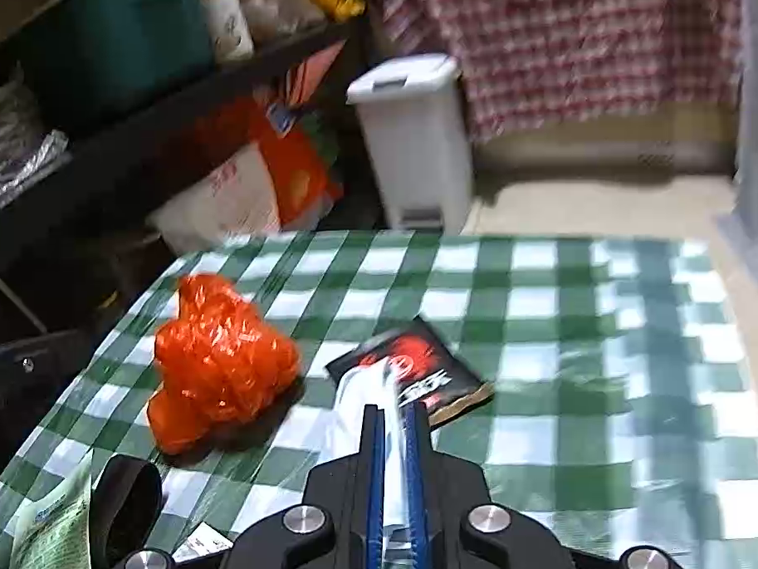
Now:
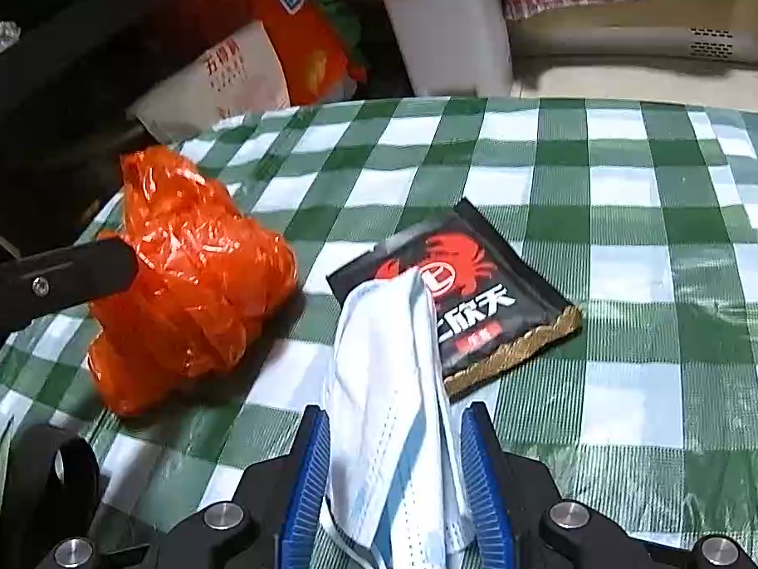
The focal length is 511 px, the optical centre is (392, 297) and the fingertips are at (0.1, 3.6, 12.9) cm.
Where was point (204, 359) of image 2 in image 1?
[231, 409]
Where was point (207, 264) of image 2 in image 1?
[240, 346]
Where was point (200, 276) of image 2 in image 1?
[235, 352]
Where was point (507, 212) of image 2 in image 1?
[450, 322]
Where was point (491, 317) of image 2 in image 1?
[434, 390]
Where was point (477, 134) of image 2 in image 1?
[432, 264]
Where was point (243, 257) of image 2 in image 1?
[263, 345]
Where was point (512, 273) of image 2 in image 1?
[451, 362]
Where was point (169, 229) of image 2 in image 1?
[217, 322]
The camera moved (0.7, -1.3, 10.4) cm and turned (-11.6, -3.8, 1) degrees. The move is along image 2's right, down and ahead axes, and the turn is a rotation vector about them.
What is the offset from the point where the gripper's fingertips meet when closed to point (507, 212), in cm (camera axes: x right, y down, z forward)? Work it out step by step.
Match in image 1: (450, 322)
Lens distortion: too large to triangulate
Depth by eye ≈ 22.3 cm
Right of the camera ≈ 5.2 cm
Down from the camera ≈ -3.8 cm
Offset = (right, down, depth) − fingertips = (5.2, -3.8, 22.3) − (0.1, 3.6, 12.9) = (5.1, -7.4, 9.4) cm
If I closed now, would that point be between the fingertips? no
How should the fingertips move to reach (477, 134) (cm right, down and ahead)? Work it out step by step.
Match in image 1: (432, 264)
Lens distortion: too large to triangulate
Depth by eye ≈ 27.4 cm
Right of the camera ≈ 4.8 cm
Down from the camera ≈ -9.2 cm
Offset = (right, down, depth) − fingertips = (4.8, -9.2, 27.4) − (0.1, 3.6, 12.9) = (4.7, -12.8, 14.5) cm
If I closed now, would that point be between the fingertips? no
